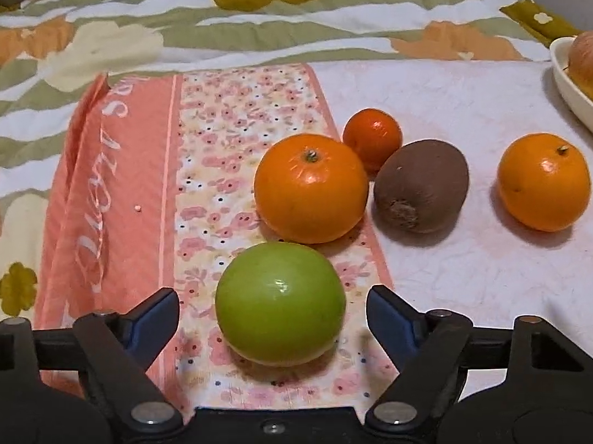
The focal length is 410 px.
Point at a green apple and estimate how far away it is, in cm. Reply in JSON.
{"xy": [279, 304], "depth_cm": 14.4}
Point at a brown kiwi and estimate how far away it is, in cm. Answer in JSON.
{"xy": [422, 186], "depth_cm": 19.8}
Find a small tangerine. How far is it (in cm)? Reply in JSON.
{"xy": [372, 139], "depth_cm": 23.1}
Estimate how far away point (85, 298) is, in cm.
16.7
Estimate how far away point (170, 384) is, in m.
0.167
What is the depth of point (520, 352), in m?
0.075
